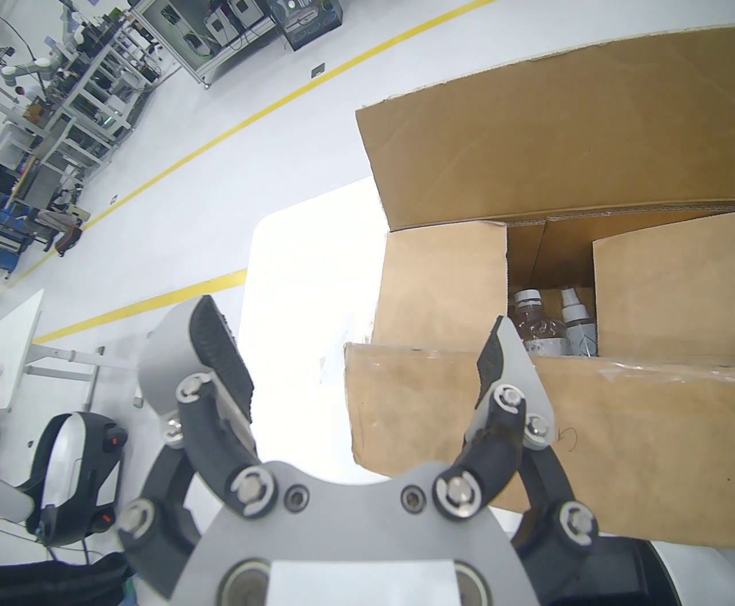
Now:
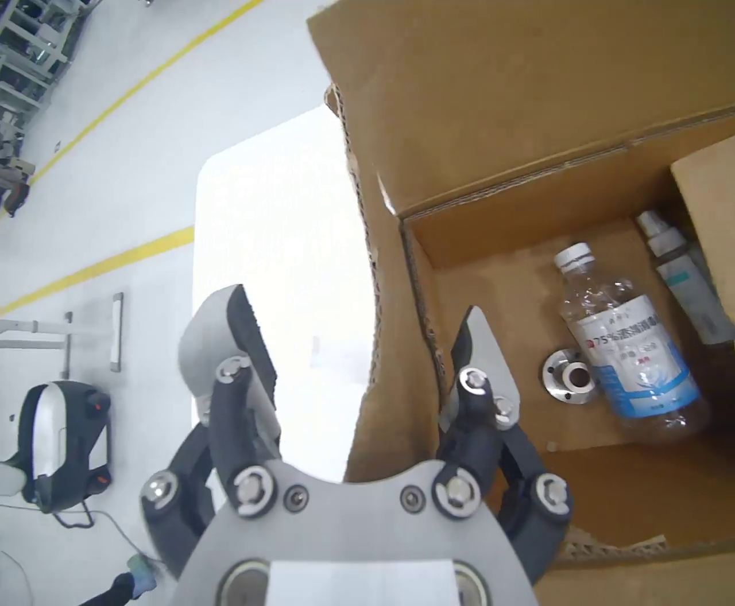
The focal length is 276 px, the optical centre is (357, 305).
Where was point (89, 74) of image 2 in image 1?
[151, 141]
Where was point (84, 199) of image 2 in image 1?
[133, 245]
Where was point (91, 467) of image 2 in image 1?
[98, 503]
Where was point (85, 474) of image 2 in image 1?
[91, 510]
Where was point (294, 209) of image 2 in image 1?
[335, 260]
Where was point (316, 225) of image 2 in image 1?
[353, 274]
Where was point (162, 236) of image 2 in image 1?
[201, 282]
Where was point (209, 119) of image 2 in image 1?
[254, 185]
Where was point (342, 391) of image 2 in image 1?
hidden
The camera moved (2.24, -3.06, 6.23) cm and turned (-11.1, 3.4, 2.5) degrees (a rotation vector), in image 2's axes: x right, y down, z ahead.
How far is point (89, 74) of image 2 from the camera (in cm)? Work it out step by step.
Match in image 1: (151, 141)
Lens distortion: too large to triangulate
Estimated depth ~ 237.0 cm
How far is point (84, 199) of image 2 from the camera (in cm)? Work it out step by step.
Match in image 1: (133, 245)
Lens distortion: too large to triangulate
Estimated depth ~ 198.8 cm
